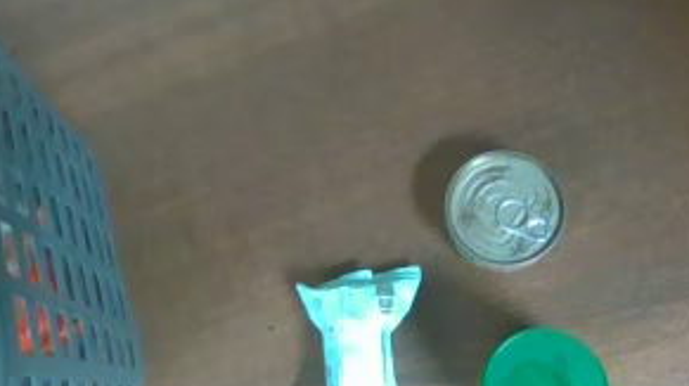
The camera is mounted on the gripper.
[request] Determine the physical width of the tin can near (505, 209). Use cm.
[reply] 7.3 cm
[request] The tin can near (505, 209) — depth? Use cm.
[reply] 49.2 cm
